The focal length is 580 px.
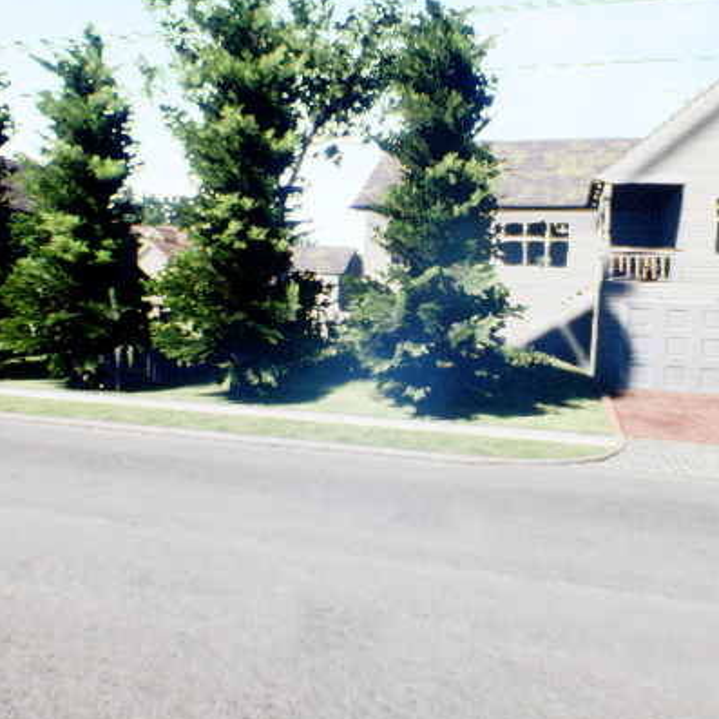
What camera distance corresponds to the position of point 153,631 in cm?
498

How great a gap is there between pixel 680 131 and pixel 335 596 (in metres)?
18.2

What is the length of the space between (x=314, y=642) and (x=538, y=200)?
22100 millimetres

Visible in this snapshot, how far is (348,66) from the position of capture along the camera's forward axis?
34.3 meters

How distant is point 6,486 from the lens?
346 inches

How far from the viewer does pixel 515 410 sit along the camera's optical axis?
49.8 feet

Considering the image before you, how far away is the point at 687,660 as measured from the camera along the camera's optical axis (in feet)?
14.4

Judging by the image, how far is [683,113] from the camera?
16522mm

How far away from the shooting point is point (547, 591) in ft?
18.1

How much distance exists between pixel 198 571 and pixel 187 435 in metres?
6.54

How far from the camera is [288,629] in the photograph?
16.3 ft

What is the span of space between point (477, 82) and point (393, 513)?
1166 cm

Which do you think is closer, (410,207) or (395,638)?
(395,638)

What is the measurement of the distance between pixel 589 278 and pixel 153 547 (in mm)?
20662

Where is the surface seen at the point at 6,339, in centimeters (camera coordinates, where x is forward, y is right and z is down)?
(1816, -1005, -69)

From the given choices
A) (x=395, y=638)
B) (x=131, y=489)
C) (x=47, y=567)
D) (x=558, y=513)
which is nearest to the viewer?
(x=395, y=638)

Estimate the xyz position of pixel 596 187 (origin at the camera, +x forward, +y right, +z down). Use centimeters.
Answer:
(1855, 813, -590)

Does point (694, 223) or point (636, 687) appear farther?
point (694, 223)

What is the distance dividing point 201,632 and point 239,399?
41.4 ft

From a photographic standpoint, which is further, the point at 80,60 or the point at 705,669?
the point at 80,60

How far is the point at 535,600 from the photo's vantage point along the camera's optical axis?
5352 mm

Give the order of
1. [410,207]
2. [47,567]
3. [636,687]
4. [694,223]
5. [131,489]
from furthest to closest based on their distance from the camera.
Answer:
[694,223], [410,207], [131,489], [47,567], [636,687]

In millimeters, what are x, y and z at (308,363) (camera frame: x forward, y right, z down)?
(20249, -1630, 46)
